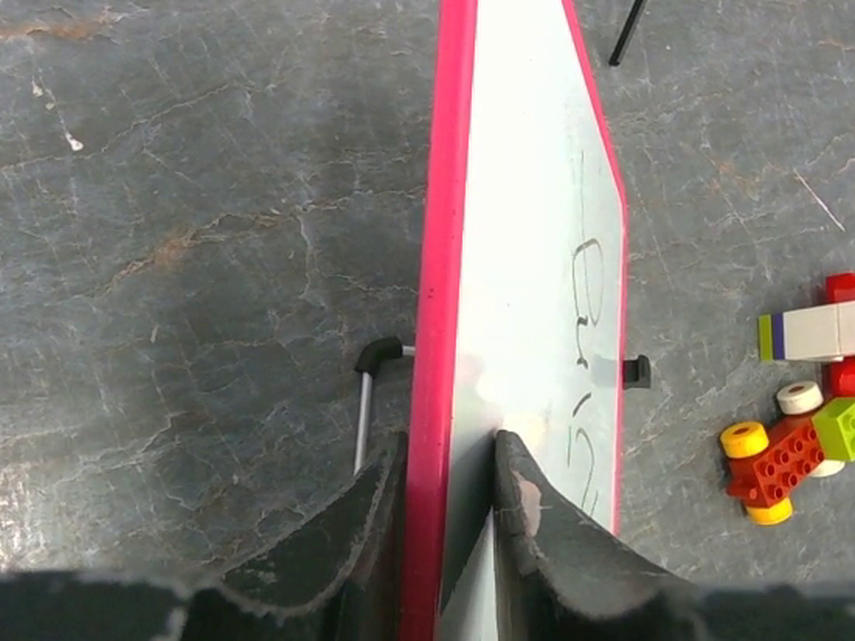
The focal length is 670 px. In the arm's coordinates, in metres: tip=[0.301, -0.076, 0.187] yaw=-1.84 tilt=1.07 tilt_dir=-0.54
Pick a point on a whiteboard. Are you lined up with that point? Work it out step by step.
Whiteboard: at (522, 275)
Going straight down, the gripper lands at: (283, 447)
Offset right in the picture: about 0.022 m
Offset up in the picture: about 0.041 m
Picture right, in the arm's axes = (cos(yaw), sin(yaw)) = (cos(-1.84), sin(-1.84)) = (-0.266, -0.964)
Picture up, in the arm's axes = (-sin(yaw), cos(yaw)) = (0.964, -0.266)
Move = offset right * picture right + offset up * picture up = 0.022 * (-0.266, -0.964) + 0.041 * (0.964, -0.266) = (0.034, -0.032) m
Target = tip + move = (0.301, -0.076) + (0.034, -0.032) = (0.335, -0.108) m
Length of the move = sqrt(0.034^2 + (-0.032)^2) = 0.047 m
Lined up (within 0.02 m)? 0.047 >= 0.02, so no
